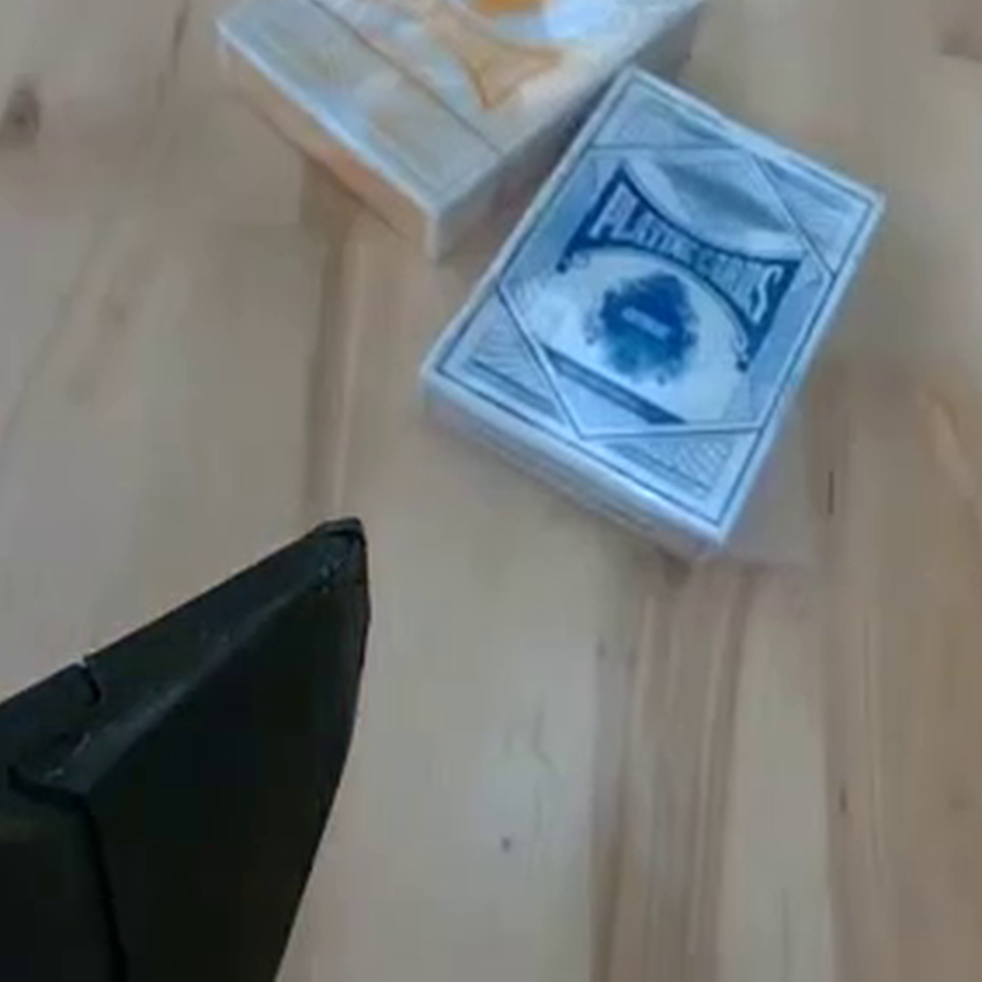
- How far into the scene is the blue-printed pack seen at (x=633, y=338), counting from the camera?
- 22.2 cm.
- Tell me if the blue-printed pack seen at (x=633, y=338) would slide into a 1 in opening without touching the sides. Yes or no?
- No.
